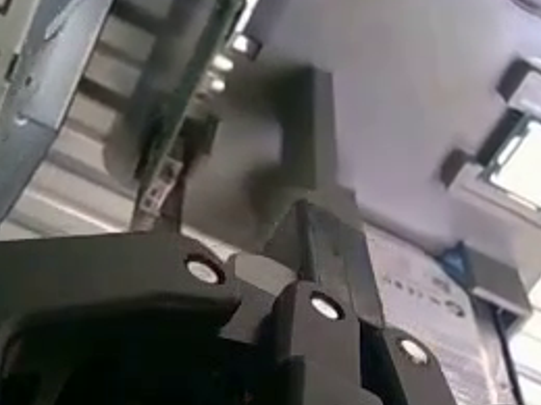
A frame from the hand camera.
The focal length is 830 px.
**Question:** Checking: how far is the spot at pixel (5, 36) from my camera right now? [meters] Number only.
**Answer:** 0.185

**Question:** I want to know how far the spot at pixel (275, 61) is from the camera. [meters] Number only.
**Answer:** 0.354

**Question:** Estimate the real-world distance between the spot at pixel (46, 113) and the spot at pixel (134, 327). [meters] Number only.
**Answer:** 0.285

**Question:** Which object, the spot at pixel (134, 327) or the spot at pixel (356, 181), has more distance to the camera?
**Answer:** spot at pixel (356, 181)

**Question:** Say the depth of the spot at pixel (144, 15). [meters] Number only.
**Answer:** 0.356

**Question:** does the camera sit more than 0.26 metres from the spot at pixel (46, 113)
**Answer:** Yes

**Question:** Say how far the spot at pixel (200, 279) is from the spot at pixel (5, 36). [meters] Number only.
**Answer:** 0.100

